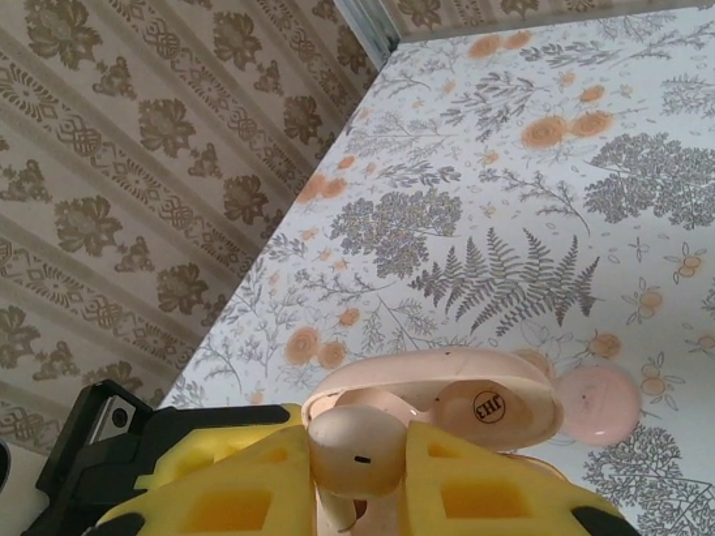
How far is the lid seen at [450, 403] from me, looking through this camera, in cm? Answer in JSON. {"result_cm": 10.6}
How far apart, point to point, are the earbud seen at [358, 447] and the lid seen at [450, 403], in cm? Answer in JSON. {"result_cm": 3.1}
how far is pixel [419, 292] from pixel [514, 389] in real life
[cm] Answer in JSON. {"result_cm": 35.8}
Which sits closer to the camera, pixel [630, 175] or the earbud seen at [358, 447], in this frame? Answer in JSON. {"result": "earbud seen at [358, 447]"}
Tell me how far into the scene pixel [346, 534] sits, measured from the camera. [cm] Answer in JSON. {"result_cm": 10.2}
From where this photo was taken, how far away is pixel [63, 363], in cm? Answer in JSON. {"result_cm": 55.6}
